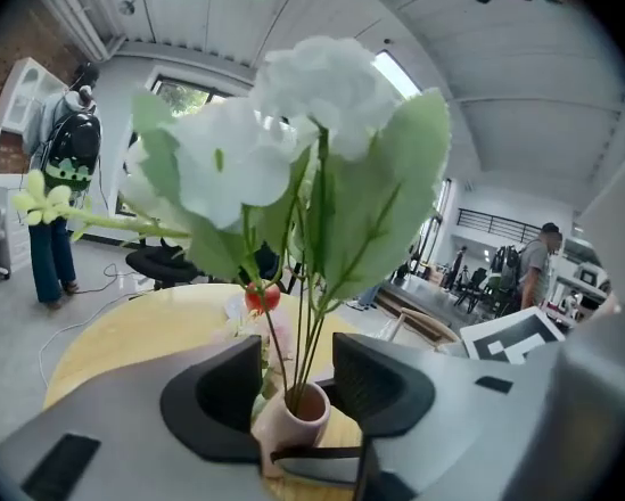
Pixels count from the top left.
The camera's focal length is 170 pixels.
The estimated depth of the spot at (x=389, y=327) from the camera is 216.7cm.
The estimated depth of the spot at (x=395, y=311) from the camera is 255.6cm.
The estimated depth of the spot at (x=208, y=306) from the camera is 32.6cm.
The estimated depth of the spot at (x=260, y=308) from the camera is 34.8cm.
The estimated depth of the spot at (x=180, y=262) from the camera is 103.4cm.
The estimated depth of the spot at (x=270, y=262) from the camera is 136.1cm.
